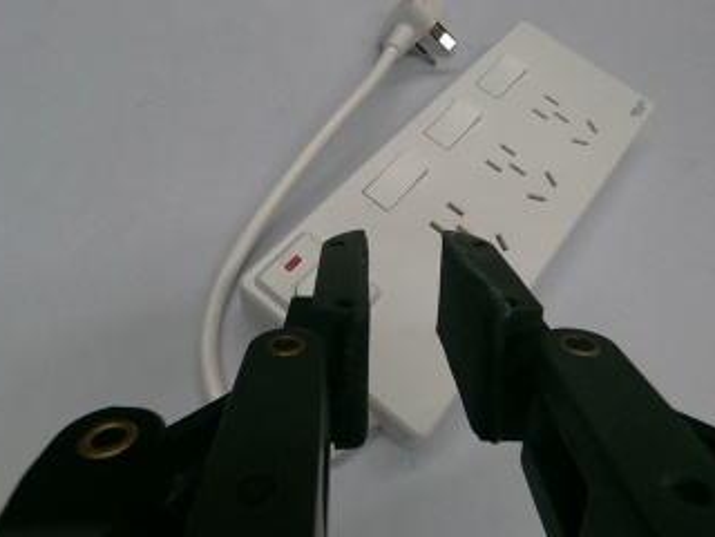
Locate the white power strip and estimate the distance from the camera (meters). <479, 202>, 0.202 meters
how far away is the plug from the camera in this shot ~0.246 meters
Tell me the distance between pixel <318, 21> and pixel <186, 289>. ~0.173 meters
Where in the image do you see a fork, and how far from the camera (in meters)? no fork in view
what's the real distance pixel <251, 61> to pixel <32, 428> ~0.193 meters
